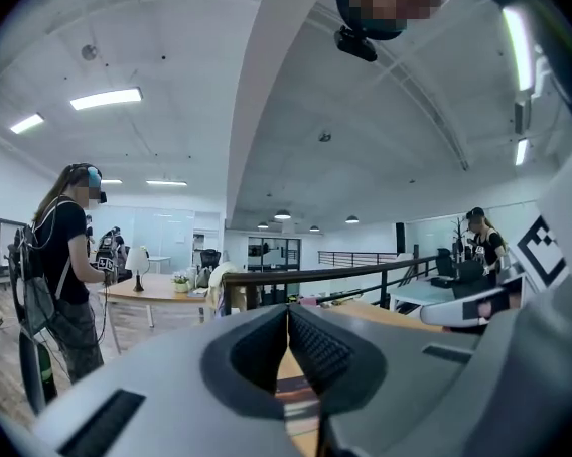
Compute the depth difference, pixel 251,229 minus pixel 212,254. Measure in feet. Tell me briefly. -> Depth difference is 9.7 ft.
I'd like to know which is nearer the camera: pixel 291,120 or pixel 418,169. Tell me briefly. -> Pixel 291,120, by the look of it.
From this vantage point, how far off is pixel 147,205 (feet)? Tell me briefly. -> 13.2 ft.
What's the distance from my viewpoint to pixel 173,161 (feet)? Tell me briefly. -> Around 12.3 ft.
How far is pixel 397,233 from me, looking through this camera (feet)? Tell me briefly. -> That's 16.3 ft.
